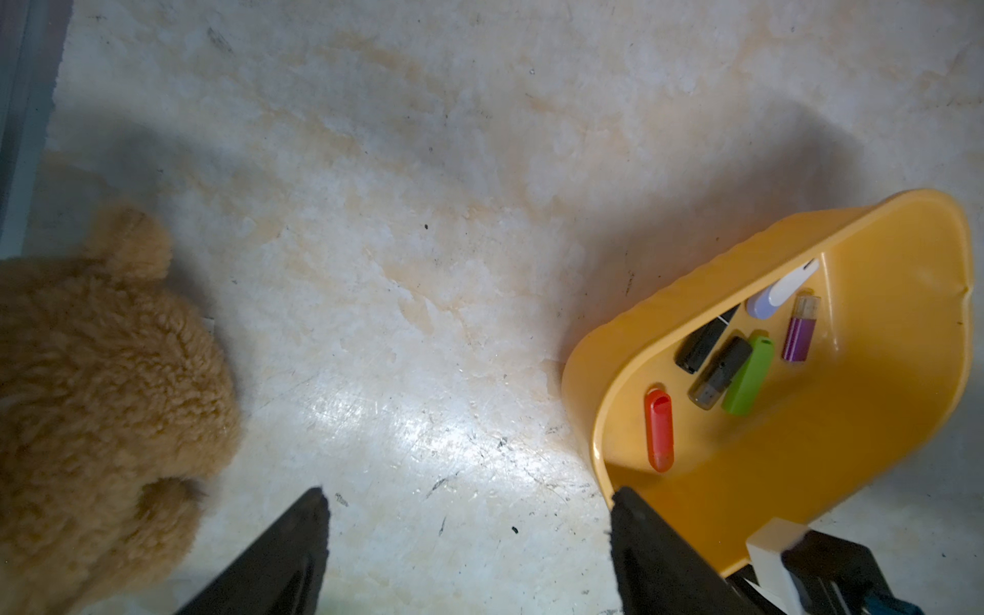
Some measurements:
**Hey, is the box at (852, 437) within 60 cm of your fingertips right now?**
yes

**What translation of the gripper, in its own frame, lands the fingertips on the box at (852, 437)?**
24.4 cm to the right; 8.3 cm down; 10.2 cm forward

